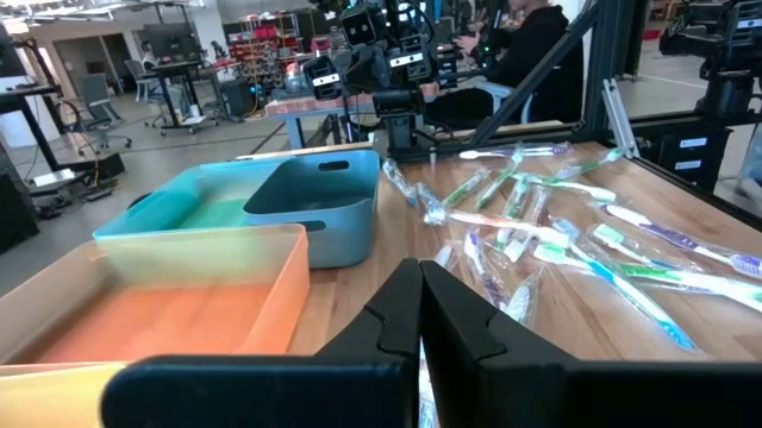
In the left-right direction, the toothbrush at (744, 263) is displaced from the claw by 313 mm to the right.
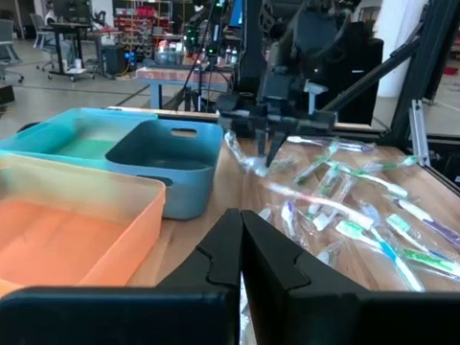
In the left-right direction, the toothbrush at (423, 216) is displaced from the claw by 291 mm to the right.
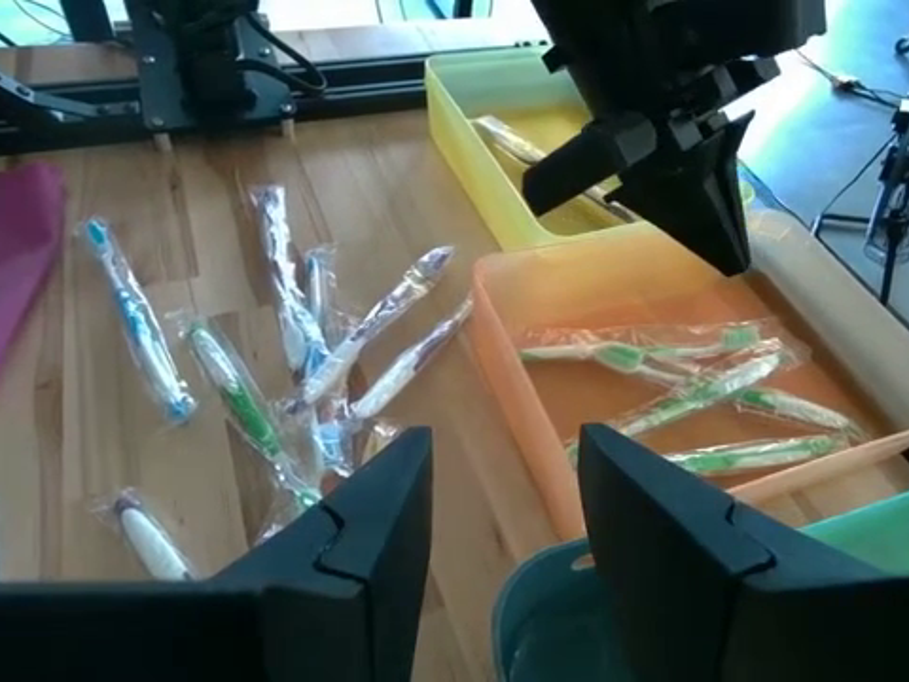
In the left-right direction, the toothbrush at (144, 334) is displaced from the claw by 208 mm to the left.
